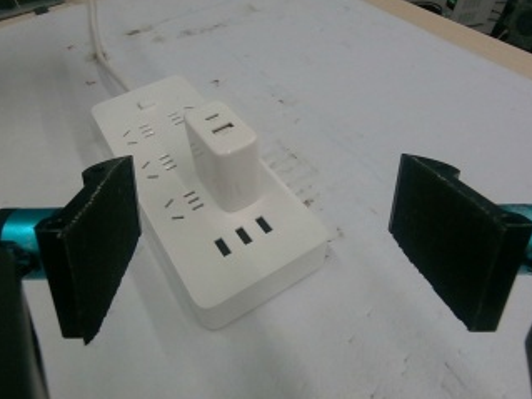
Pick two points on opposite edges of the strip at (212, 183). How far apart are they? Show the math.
Actual size ≈ 7.9 cm
Edges: (149, 223), (259, 155)
Size in pixels = √((259 − 149)² + (223 − 155)²) = 129 px
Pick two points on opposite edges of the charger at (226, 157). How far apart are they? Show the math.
Actual size ≈ 6.3 cm
Edges: (214, 103), (239, 208)
Size in pixels = √((239 − 214)² + (208 − 103)²) = 108 px
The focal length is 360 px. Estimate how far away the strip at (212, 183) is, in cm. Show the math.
Depth = focal length × actual size / size in pixels = 360 × 7.9 / 129 = 22.0 cm
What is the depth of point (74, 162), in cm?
30.8
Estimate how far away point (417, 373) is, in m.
0.18
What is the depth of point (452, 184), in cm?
8.6
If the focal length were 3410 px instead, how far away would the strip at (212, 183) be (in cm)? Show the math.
Depth = focal length × actual size / size in pixels = 3410 × 7.9 / 129 = 208.8 cm
